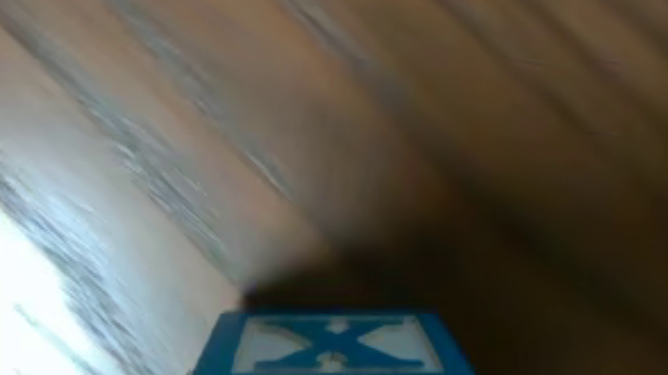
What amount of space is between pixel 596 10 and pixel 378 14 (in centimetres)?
3.0

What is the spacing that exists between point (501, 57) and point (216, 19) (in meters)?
0.04

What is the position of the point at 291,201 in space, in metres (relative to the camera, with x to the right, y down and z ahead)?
(-0.006, 0.002, 0.106)

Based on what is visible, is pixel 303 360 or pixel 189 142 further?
pixel 189 142

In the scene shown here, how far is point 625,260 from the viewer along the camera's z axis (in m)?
0.11

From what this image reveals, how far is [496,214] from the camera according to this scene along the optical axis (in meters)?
0.11

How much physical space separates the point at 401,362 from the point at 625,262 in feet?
0.14

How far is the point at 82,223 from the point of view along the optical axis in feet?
0.35

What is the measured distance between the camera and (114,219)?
107mm

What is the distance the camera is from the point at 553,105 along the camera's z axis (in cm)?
10.4

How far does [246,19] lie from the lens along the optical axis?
10.4 cm

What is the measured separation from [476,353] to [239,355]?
3.9cm

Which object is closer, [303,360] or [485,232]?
[303,360]

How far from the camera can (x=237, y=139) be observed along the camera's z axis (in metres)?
0.11

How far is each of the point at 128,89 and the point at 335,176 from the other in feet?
0.10

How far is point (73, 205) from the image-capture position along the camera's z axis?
107mm

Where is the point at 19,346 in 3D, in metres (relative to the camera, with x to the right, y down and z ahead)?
(-0.047, 0.024, 0.110)

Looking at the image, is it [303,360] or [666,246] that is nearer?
[303,360]

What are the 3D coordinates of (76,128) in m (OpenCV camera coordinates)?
(-0.037, -0.009, 0.106)

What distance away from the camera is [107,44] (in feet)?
0.34
